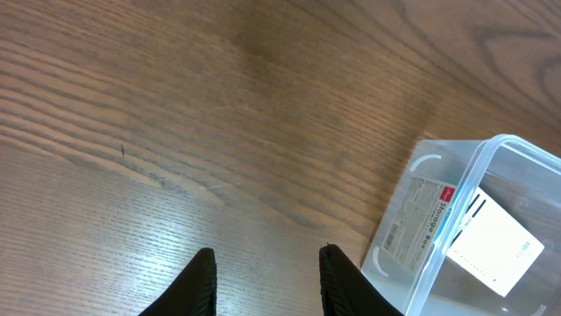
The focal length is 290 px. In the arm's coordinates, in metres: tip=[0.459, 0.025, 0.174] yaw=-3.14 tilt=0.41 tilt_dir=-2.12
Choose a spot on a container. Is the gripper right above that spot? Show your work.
Container: pixel (501, 165)
Going straight down, the gripper lands at: (238, 173)
Error right in the picture ≈ 0.306 m
Error up in the picture ≈ 0.004 m
Picture right, in the arm's axes = (cos(yaw), sin(yaw)) = (cos(-3.14), sin(-3.14)) = (-1.000, -0.002)
Picture up, in the arm's axes = (-sin(yaw), cos(yaw)) = (0.002, -1.000)
Move = error right × picture right + error up × picture up = 0.306 × (-1.000, -0.002) + 0.004 × (0.002, -1.000) = (-0.306, -0.005) m
Goal = tip + move = (0.459, 0.025) + (-0.306, -0.005) = (0.153, 0.020) m
Distance to move = √((-0.306)² + (-0.005)²) = 0.306 m
Lined up (within 0.02 m)? 0.306 ≥ 0.02, so no
